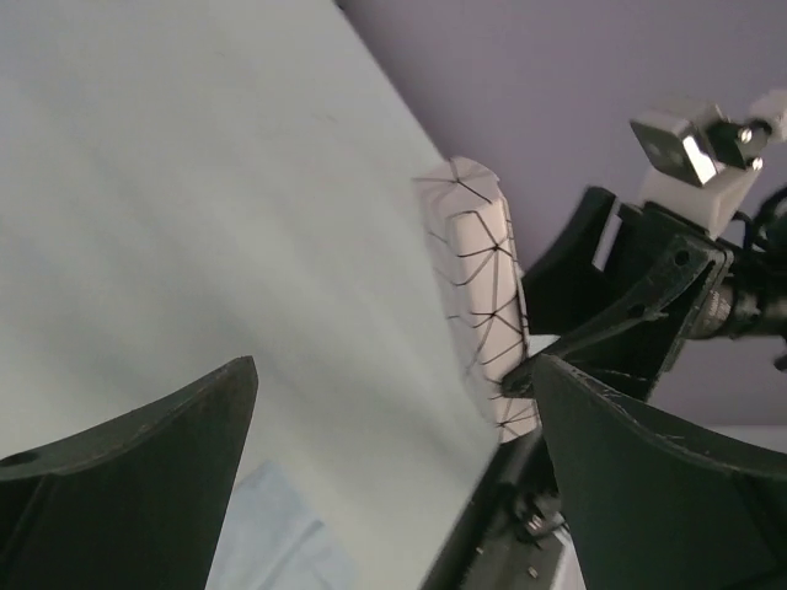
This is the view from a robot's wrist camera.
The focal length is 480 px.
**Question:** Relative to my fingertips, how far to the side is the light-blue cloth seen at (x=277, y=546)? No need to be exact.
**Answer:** left 0.10 metres

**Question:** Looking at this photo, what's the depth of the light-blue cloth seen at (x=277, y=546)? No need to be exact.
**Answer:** 0.40 metres

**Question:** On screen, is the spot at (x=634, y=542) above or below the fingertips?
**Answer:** below

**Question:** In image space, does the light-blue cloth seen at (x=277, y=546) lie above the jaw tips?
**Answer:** no

